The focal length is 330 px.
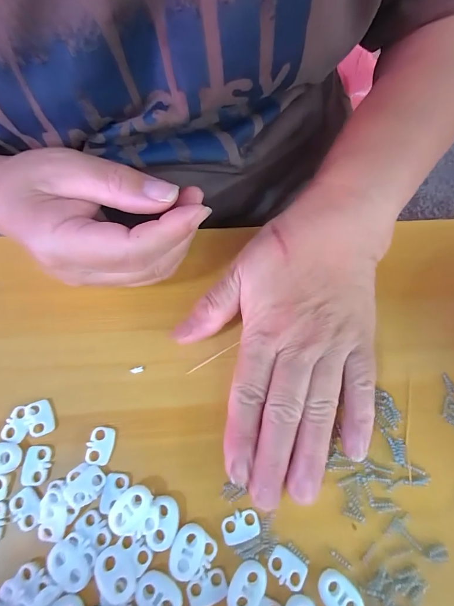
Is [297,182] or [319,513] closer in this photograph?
[319,513]

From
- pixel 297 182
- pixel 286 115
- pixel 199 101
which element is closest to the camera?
pixel 199 101

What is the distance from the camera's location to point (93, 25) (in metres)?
0.151

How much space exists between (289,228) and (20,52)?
6.10 inches

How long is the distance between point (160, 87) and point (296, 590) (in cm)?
26.9

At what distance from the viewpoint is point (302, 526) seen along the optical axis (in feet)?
0.540

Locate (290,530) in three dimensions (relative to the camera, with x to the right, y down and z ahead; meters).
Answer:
(0.032, 0.113, 0.164)

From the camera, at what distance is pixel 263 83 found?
184mm

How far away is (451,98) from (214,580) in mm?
298

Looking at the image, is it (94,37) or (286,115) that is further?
(286,115)

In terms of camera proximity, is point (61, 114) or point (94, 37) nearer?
point (94, 37)

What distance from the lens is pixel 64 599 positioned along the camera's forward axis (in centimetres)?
15.0

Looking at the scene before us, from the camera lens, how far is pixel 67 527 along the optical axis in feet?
0.528

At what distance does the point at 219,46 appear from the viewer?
0.524 feet

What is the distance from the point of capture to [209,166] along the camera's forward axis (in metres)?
0.209

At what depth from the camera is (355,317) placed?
7.01 inches

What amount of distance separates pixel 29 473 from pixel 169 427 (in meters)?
0.073

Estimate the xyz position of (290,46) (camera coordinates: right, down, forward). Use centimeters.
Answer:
(3.4, -13.5, 17.0)

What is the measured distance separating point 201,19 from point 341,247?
0.128 metres

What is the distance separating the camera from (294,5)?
0.502 ft

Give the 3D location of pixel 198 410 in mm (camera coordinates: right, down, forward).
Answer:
(-16, 60, 184)

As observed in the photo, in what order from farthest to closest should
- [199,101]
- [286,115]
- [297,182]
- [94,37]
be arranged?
[297,182]
[286,115]
[199,101]
[94,37]

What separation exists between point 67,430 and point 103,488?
0.036 metres
